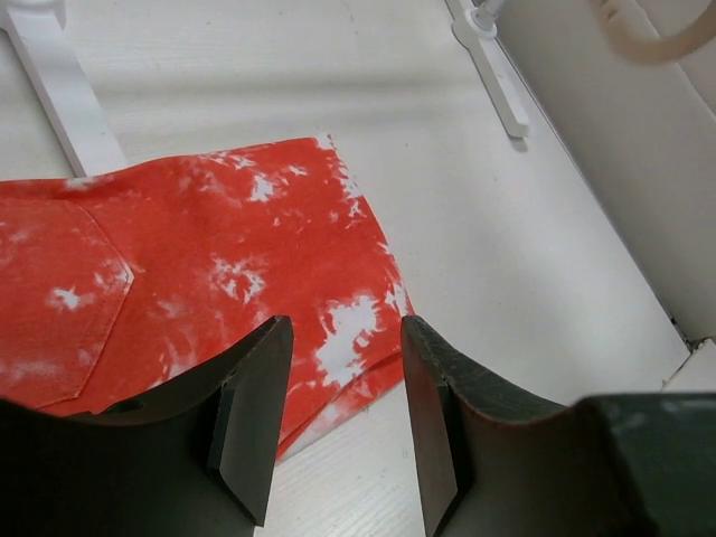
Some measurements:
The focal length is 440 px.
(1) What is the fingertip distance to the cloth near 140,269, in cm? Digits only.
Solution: 16.0
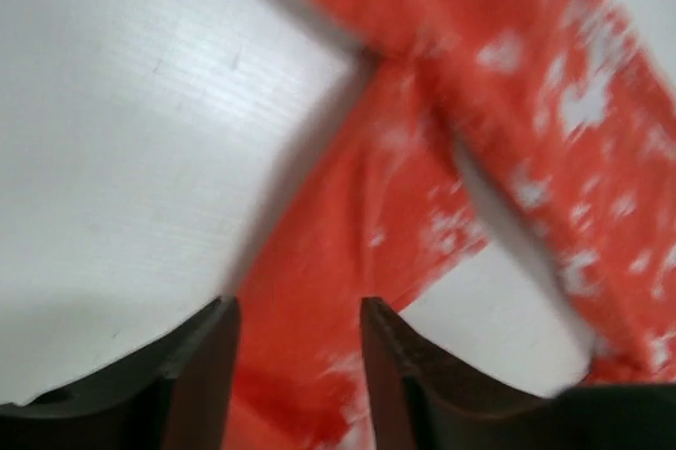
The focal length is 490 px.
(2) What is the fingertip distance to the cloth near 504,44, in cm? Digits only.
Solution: 20.7
